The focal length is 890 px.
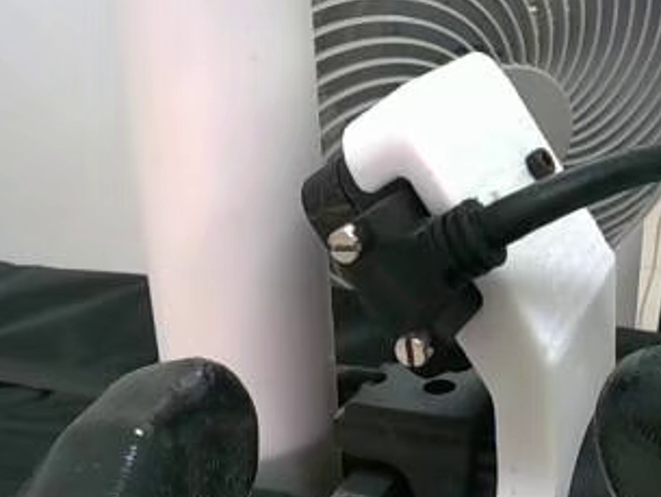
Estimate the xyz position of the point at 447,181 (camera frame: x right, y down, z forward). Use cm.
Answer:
(1.8, -1.0, 13.6)

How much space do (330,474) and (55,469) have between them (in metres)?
0.115

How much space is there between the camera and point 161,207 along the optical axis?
17.0cm

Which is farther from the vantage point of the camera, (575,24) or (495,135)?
(575,24)

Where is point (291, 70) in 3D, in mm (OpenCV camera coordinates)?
(-7, -33, 168)

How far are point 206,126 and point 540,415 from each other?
0.259 feet

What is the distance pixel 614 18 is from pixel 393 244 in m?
0.363

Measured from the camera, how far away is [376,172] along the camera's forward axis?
0.463 ft

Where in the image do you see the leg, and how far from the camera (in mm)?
(215, 98), 162 mm

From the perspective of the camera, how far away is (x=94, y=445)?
2.87 inches

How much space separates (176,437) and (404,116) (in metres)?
0.077

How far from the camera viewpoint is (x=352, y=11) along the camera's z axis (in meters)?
0.426

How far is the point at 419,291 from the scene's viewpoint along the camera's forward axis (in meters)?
0.137

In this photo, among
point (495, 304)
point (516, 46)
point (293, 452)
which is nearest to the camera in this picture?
point (495, 304)

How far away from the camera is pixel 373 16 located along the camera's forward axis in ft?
1.403

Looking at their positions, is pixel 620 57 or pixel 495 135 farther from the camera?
pixel 620 57

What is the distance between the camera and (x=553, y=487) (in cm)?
14.0

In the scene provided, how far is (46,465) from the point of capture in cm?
7.1
